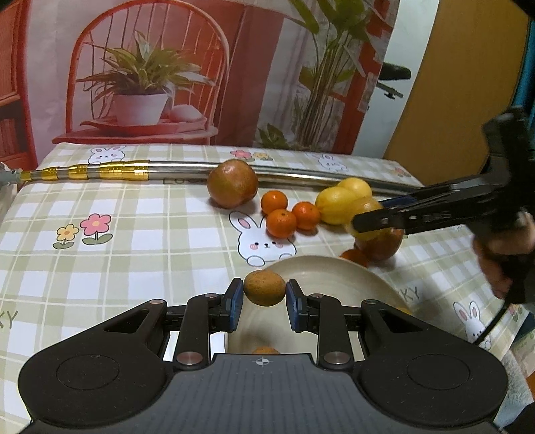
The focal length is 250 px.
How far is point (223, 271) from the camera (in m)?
0.254
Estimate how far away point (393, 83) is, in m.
0.881
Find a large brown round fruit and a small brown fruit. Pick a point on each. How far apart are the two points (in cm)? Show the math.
Large brown round fruit: pixel (233, 183), depth ≈ 30.0 cm
Small brown fruit: pixel (264, 286), depth ≈ 15.5 cm
Offset across the image ≈ 9.7 cm
Depth offset = 30.0 - 15.5 = 14.5 cm
Total distance = sqrt(offset across the image^2 + depth offset^2) = sqrt(9.7^2 + 14.5^2) = 17.4 cm
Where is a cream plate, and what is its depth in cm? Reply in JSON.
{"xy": [338, 277], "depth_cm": 26.2}
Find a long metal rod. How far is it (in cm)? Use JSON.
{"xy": [140, 169], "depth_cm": 32.6}
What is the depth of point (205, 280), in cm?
24.1
